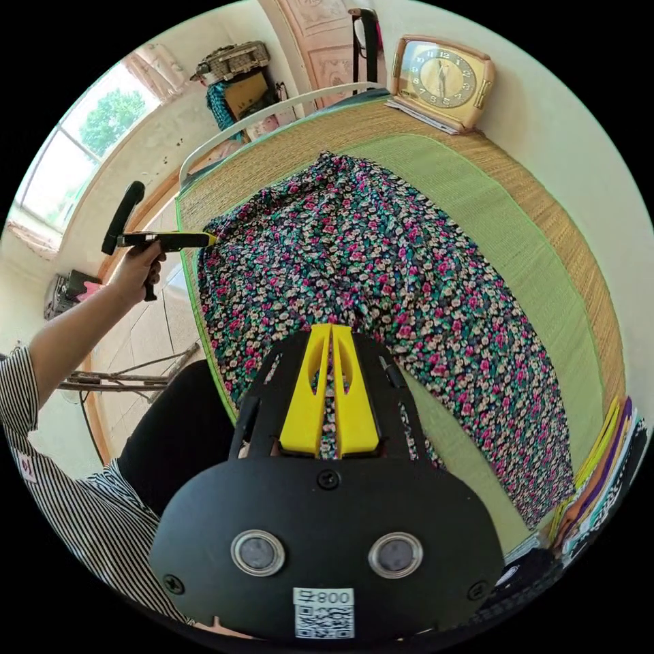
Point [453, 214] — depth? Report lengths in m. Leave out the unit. 0.230
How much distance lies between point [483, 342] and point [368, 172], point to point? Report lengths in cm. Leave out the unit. 32.0
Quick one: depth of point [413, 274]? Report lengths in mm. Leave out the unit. 215
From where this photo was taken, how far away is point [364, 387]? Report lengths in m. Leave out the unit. 0.079
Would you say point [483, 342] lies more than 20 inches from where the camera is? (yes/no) no
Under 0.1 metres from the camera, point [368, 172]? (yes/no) no
